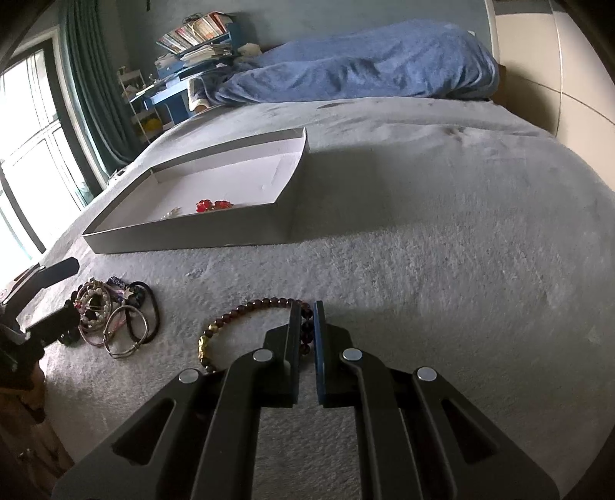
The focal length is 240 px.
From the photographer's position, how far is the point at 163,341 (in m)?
0.130

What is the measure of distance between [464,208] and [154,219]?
1.135ft

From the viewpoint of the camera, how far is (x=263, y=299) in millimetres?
145

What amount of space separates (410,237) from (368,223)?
3.5 cm

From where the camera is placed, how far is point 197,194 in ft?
0.913

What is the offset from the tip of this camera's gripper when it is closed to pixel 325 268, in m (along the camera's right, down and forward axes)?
(0.012, -0.026, 0.024)

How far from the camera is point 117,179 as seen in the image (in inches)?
19.51

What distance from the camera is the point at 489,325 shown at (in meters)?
0.097

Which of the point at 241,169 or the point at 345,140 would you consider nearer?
the point at 241,169

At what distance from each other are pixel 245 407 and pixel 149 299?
15.4 cm

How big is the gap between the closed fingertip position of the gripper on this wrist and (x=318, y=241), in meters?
0.063

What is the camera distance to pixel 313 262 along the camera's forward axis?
15.9cm

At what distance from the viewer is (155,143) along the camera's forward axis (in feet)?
2.099

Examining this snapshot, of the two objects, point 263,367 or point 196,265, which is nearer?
point 263,367

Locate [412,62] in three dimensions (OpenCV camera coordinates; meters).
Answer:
(0.405, -0.712, 0.605)

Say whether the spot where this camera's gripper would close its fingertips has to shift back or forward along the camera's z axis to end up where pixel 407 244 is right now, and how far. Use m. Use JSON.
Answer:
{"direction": "forward", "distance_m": 0.025}

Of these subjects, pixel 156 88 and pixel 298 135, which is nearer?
pixel 298 135

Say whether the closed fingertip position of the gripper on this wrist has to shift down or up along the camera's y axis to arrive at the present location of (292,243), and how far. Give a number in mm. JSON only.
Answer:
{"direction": "up", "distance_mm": 43}

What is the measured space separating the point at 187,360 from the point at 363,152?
29.5 cm

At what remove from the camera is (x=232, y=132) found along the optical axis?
20.71 inches

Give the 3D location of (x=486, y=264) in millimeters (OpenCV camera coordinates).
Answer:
(124, 8, 126)

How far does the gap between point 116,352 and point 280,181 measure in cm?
23.0

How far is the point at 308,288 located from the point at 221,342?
0.062 meters

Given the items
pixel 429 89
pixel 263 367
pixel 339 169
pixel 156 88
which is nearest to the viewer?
pixel 263 367

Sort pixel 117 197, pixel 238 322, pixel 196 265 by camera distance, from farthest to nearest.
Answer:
pixel 117 197, pixel 196 265, pixel 238 322

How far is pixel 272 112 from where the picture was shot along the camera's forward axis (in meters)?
0.622

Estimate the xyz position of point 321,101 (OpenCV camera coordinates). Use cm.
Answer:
(6.4, -57.2, 76.5)
